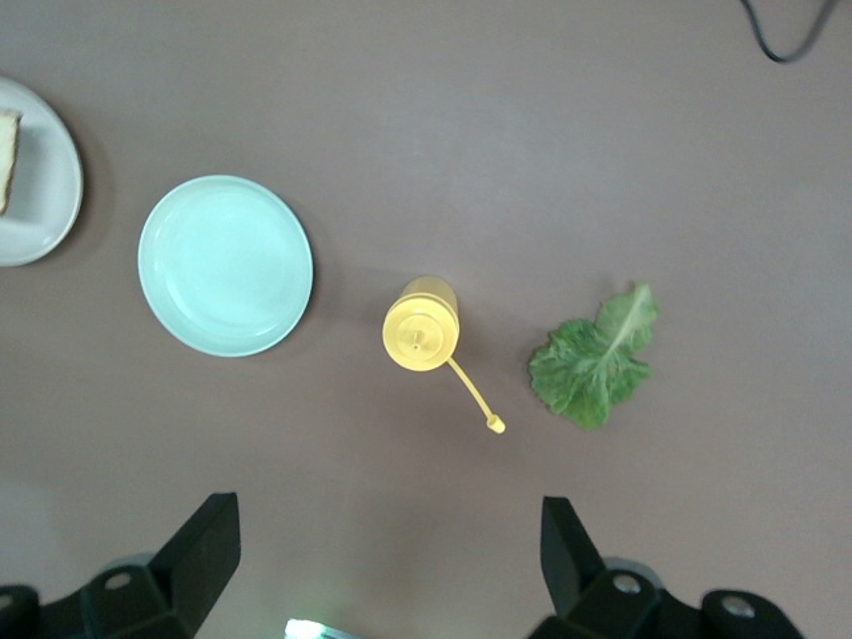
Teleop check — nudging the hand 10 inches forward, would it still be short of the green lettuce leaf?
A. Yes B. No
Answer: A
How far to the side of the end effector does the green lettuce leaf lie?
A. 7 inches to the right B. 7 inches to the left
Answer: A
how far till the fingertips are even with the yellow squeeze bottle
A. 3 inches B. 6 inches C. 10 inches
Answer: C
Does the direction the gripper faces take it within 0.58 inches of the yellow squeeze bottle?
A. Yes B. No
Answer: B
